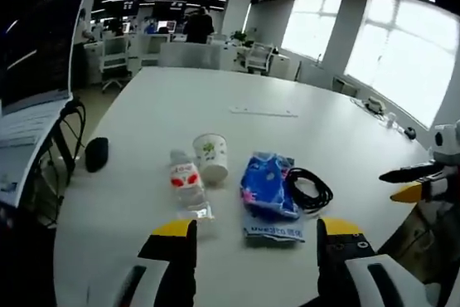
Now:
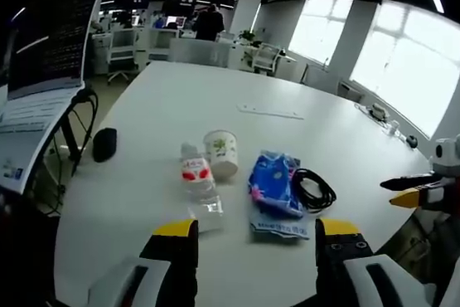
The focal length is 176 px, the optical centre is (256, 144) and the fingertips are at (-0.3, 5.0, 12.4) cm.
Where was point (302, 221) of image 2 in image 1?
[298, 223]
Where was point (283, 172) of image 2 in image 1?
[276, 172]
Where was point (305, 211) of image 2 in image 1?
[301, 212]
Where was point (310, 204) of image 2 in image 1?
[306, 204]
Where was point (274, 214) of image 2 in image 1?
[268, 217]
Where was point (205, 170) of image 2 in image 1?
[194, 175]
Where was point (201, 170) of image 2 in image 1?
[190, 175]
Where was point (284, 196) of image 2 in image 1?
[277, 198]
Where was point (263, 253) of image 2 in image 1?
[257, 258]
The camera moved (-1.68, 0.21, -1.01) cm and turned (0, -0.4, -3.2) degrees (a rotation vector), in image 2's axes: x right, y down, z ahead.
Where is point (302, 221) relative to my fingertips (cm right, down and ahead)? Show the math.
Match in image 1: (298, 223)
Lens distortion: small
Without the rotation = (298, 223) rotated by (0, 0.4, 3.2) degrees = (295, 225)
Parallax in x = 295 - 302 = -7 px, too small to triangulate
Depth by eye ≈ 29.6 cm
Right of the camera ≈ 8.5 cm
Down from the camera ≈ 14.3 cm
From the fingertips = (right, down, depth) - fingertips = (8.5, 14.3, 29.6) - (-0.3, 5.0, 12.4) = (8.8, 9.3, 17.2) cm
Would the fingertips close on that exact spot? no
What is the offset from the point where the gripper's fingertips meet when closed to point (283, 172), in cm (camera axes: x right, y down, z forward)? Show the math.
Match in image 1: (276, 172)
Lens distortion: small
Without the rotation = (276, 172) rotated by (0, 0.4, 3.2) degrees = (276, 173)
Parallax in x = 276 - 283 = -7 px, too small to triangulate
Depth by eye ≈ 34.8 cm
Right of the camera = (x - centre x) * depth / focal length = (283 - 256) * 34.8 / 176 = 5.3 cm
Down from the camera = (y - centre y) * depth / focal length = (172 - 144) * 34.8 / 176 = 5.5 cm
From the fingertips = (right, down, depth) - fingertips = (5.3, 5.5, 34.8) - (-0.3, 5.0, 12.4) = (5.6, 0.5, 22.4) cm
Would the fingertips close on that exact spot? no
